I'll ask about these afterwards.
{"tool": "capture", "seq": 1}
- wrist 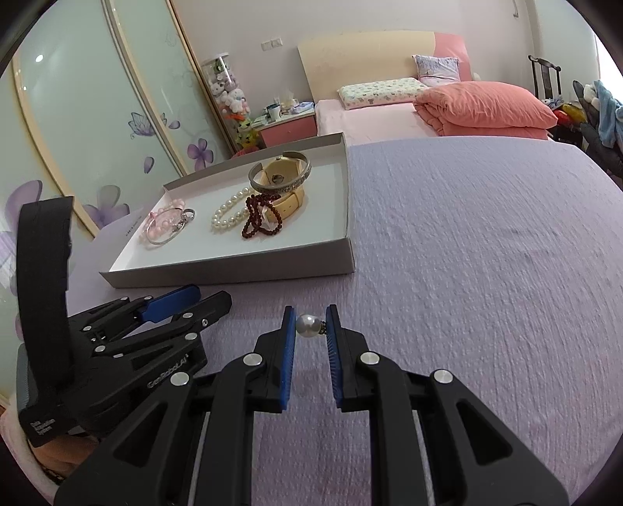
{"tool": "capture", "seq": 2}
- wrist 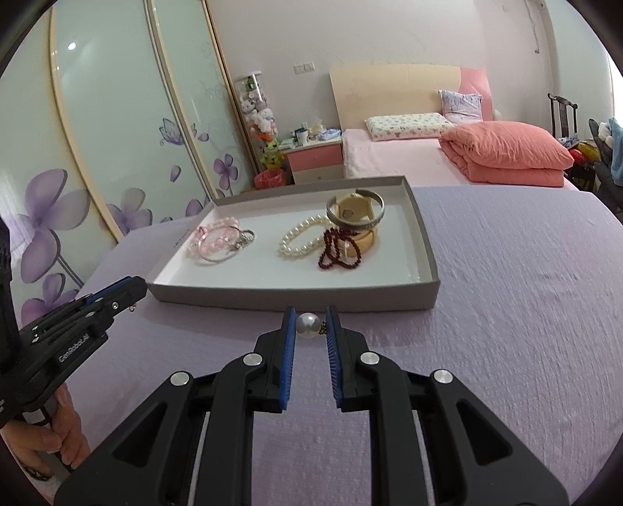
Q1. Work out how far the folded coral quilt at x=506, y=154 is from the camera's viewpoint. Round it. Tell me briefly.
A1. That's 28 inches.

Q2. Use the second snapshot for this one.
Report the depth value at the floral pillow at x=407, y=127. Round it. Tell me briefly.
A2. The depth is 55 inches.

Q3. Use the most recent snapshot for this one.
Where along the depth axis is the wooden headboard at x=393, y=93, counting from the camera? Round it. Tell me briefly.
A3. It's 62 inches away.

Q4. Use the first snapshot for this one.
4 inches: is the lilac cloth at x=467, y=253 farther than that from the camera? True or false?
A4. true

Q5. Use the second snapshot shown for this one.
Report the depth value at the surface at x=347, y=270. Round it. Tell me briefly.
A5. It's roughly 9 inches from the lens.

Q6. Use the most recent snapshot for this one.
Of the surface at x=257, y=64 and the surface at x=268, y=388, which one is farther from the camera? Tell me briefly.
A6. Probably the surface at x=257, y=64.

